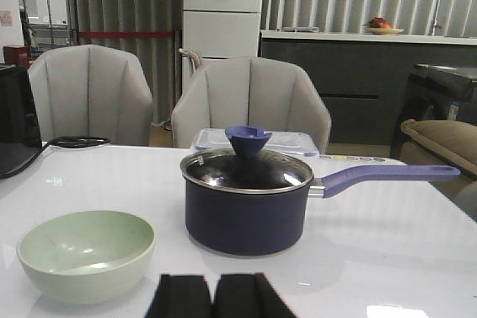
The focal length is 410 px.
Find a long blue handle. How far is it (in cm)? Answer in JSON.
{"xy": [393, 175], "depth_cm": 51.6}
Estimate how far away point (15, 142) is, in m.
0.750
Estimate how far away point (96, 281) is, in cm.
37.4
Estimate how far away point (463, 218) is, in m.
0.636
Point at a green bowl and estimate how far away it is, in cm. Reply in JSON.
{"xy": [86, 254], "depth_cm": 48.8}
